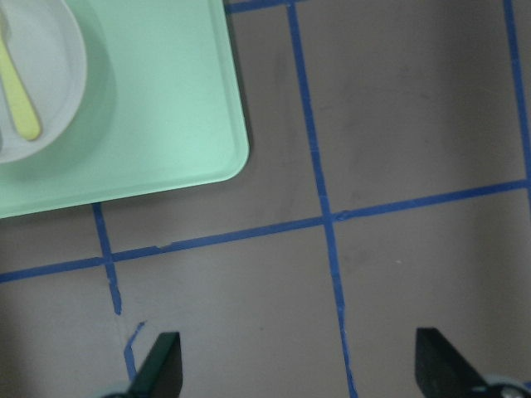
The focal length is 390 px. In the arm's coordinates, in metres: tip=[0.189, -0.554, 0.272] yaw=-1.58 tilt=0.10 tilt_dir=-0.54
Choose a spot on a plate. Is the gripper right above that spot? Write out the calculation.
Plate: at (45, 43)
Going straight down, the gripper lands at: (268, 248)
Error right in the picture: about -0.223 m
Error up in the picture: about 0.221 m
Picture right, in the arm's axes = (cos(yaw), sin(yaw)) = (cos(-1.58), sin(-1.58)) = (-0.009, -1.000)
Picture up, in the arm's axes = (-sin(yaw), cos(yaw)) = (1.000, -0.009)
Move = error right * picture right + error up * picture up = -0.223 * (-0.009, -1.000) + 0.221 * (1.000, -0.009) = (0.223, 0.221) m
New position = tip + move = (0.189, -0.554) + (0.223, 0.221) = (0.412, -0.333) m
Distance to move = sqrt(0.223^2 + 0.221^2) = 0.314 m
Lined up (within 0.02 m)? 0.314 >= 0.02, so no
